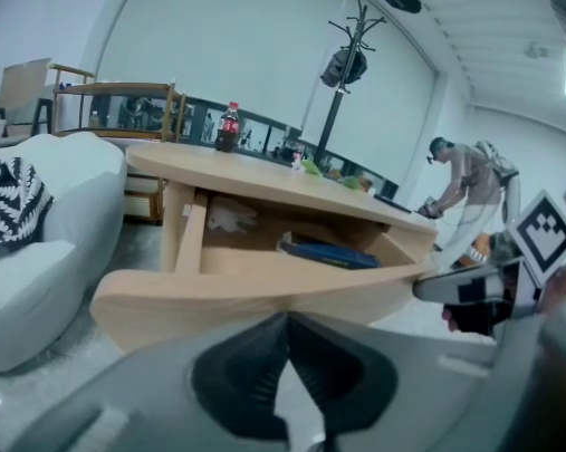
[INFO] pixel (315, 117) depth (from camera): 1.27 m
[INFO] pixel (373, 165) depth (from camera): 1.72 m
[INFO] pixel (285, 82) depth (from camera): 1.05 m
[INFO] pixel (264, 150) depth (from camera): 1.43 m
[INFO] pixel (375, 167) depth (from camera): 1.74 m
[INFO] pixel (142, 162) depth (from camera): 0.15 m
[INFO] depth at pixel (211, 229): 0.25 m
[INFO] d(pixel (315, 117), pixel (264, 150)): 0.53 m
